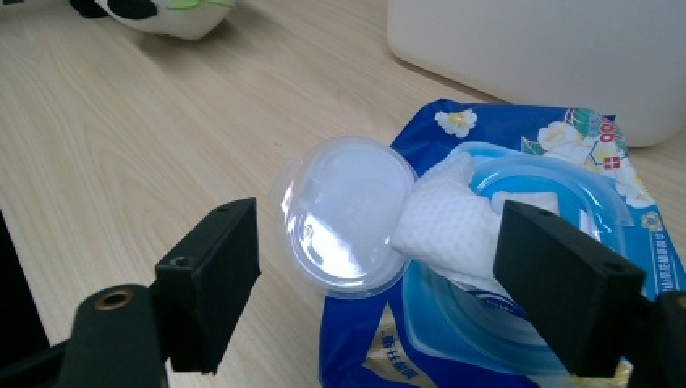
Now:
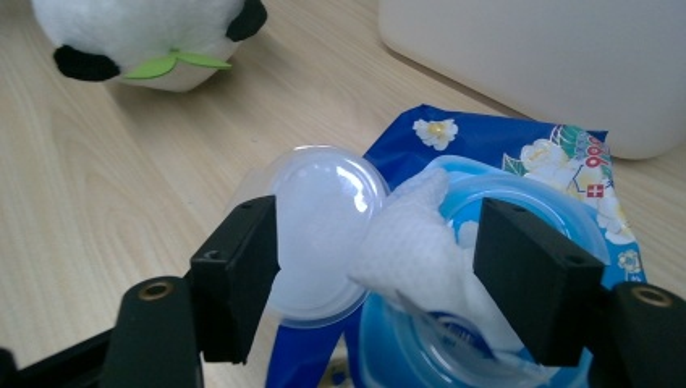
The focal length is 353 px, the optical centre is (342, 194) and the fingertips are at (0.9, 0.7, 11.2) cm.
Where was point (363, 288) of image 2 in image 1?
[404, 258]
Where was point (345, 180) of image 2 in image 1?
[376, 166]
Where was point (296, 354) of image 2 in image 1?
[346, 322]
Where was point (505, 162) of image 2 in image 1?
[523, 144]
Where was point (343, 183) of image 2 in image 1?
[375, 169]
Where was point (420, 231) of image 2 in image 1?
[456, 201]
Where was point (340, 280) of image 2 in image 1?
[381, 254]
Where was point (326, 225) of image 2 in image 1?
[361, 207]
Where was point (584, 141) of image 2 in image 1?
[597, 120]
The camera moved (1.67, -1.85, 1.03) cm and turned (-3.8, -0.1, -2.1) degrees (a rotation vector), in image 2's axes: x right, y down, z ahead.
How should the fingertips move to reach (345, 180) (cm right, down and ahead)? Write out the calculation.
Match in image 1: (376, 166)
Lens distortion: small
Corrected for the turn = (376, 166) rotated by (3.8, 0.1, 2.1) degrees = (378, 144)
Disparity in y = 144 − 180 = -36 px
Pixels from centre = 144 − 194 = -50 px
Depth = (focal length × move down − pixels from centre × move ahead) / disparity = (353 × (-1.85) − (-50) × 1.03) / (-36) = (-653.05 − (-51.5)) / (-36) = -601.55 / (-36) = 16.7 cm
Right of the camera = (x − centre x) × depth / focal length = (345 − 342) × 16.7 / 353 = 0.1 cm
Down from the camera = (y − centre y) × depth / focal length = (180 − 194) × 16.7 / 353 = -0.7 cm
Offset = (right, down, depth) − fingertips = (0.1, -0.7, 16.7) − (0.9, 0.7, 11.2) = (-0.8, -1.4, 5.5) cm
Would the fingertips close on that exact spot? no
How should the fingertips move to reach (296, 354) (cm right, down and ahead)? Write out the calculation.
Match in image 1: (346, 322)
Lens distortion: small
Corrected for the turn = (346, 322) rotated by (3.8, 0.1, 2.1) degrees = (342, 296)
Disparity in y = 296 − 354 = -58 px
Pixels from centre = 296 − 194 = 102 px
Depth = (focal length × move down − pixels from centre × move ahead) / disparity = (353 × (-1.85) − 102 × 1.03) / (-58) = (-653.05 − 105.06) / (-58) = -758.11 / (-58) = 13.1 cm
Right of the camera = (x − centre x) × depth / focal length = (296 − 342) × 13.1 / 353 = -1.7 cm
Down from the camera = (y − centre y) × depth / focal length = (354 − 194) × 13.1 / 353 = 5.9 cm
Offset = (right, down, depth) − fingertips = (-1.7, 5.9, 13.1) − (0.9, 0.7, 11.2) = (-2.6, 5.2, 1.9) cm
Would the fingertips close on that exact spot? no
